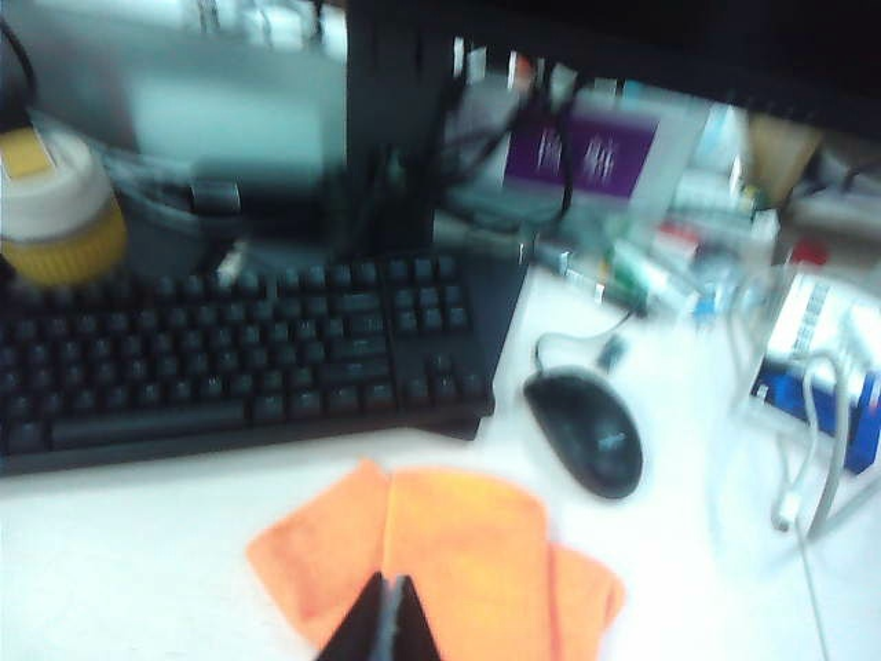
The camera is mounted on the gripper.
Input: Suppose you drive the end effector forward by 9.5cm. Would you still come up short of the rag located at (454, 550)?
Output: Yes
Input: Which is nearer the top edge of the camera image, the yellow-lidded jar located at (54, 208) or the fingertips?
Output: The yellow-lidded jar located at (54, 208)
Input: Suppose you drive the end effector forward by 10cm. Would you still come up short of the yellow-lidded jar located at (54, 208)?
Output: Yes
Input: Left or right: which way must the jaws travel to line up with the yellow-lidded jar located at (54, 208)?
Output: Left
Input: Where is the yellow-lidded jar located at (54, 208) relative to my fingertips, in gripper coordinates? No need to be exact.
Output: 26cm left, 5cm down, 33cm forward
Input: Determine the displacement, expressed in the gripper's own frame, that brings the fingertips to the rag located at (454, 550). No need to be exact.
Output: 1cm right, 22cm down, 21cm forward
